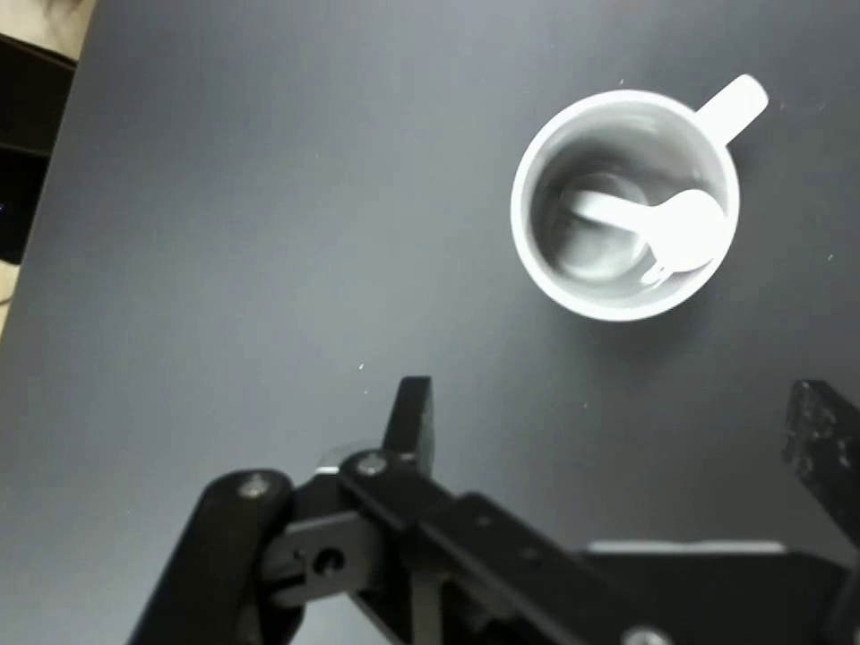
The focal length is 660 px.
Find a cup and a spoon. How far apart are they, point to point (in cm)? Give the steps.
Cup: pixel (615, 311), depth ≈ 25.4 cm
Spoon: pixel (687, 232), depth ≈ 25.7 cm
Difference across the image ≈ 4.2 cm
Depth difference = 25.7 − 25.4 = 0.3 cm
Straight-line distance = √(difference across the image² + depth difference²) = √(4.2² + 0.3²) = 4.2 cm
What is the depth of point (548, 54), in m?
0.37
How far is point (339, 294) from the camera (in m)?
0.39
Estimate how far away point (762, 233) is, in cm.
37.1
